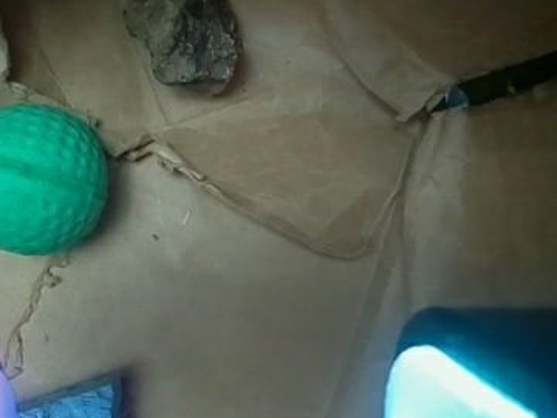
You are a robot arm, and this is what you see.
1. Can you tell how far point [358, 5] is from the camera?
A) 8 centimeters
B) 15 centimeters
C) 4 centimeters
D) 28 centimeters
B
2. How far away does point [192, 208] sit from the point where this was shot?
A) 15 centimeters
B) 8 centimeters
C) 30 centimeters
A
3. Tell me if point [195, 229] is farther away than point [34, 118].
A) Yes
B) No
A
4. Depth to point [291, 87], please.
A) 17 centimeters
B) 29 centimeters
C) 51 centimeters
A
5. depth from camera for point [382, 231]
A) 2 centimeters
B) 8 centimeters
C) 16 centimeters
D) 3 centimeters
C
